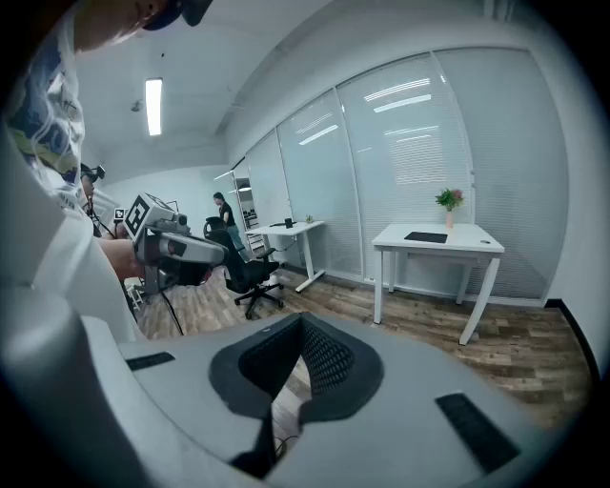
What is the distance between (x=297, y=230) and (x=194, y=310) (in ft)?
6.35

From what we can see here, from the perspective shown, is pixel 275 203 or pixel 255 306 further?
pixel 275 203

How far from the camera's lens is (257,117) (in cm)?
236.3

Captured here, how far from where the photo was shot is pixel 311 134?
1712mm

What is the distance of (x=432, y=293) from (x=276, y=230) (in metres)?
2.03

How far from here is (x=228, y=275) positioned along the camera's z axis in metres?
1.47

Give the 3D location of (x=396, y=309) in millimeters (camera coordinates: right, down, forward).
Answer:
(919, 683, 1233)

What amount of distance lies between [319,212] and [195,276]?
189.0 cm

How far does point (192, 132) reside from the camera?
289.3 centimetres

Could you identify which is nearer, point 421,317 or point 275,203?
point 421,317

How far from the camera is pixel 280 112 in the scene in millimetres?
1950

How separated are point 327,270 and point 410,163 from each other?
174.8cm

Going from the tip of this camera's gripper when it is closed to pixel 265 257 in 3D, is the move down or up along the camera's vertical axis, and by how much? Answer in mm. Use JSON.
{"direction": "down", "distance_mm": 129}

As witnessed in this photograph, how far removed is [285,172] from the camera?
7.427ft

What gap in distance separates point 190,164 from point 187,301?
3.44 metres

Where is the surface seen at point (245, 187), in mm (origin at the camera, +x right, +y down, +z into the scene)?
(-1727, -1586, 3900)

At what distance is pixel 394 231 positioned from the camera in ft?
3.60

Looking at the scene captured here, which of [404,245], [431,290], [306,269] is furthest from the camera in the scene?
[306,269]

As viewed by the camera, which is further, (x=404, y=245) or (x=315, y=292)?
(x=315, y=292)

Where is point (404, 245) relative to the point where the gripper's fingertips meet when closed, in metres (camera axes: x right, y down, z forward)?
(0.641, -0.028, 0.704)

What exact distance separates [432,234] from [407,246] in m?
0.27

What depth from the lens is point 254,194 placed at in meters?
3.13

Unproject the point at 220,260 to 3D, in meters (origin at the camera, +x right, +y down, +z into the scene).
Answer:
(-0.124, 0.028, 0.195)

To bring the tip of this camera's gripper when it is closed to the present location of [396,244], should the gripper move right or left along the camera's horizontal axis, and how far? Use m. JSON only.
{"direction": "right", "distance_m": 0.607}

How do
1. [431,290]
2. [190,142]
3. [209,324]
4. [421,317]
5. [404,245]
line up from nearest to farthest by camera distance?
[404,245] < [421,317] < [431,290] < [209,324] < [190,142]

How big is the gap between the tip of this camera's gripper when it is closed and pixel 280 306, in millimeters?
1731

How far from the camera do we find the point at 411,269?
53.44 inches
